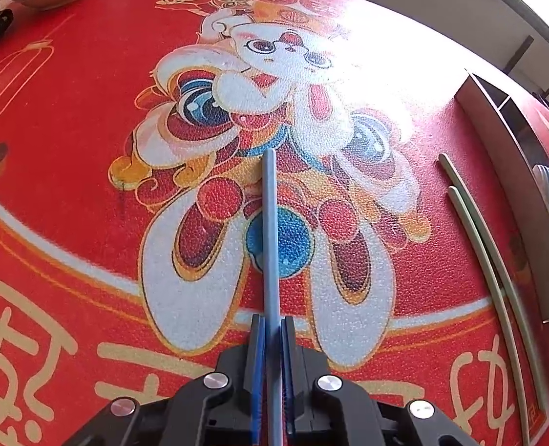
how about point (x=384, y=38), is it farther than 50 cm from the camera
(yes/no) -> No
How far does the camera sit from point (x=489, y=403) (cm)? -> Approximately 12.6 cm
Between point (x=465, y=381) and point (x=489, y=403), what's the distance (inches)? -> Approximately 1.2 in
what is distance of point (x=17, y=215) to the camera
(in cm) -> Approximately 12.4 cm
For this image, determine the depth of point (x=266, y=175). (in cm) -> Approximately 16.3 cm
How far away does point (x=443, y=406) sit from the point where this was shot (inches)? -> Approximately 4.8 in
